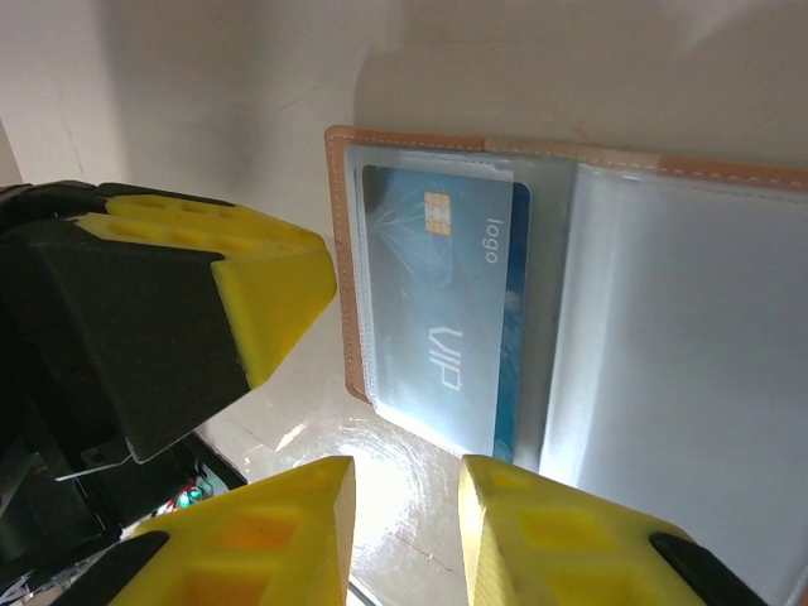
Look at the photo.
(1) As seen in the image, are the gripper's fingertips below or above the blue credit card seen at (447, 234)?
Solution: below
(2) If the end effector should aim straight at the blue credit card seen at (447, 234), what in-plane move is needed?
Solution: right 0.010 metres and up 0.030 metres
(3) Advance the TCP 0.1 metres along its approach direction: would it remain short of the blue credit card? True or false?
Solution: false
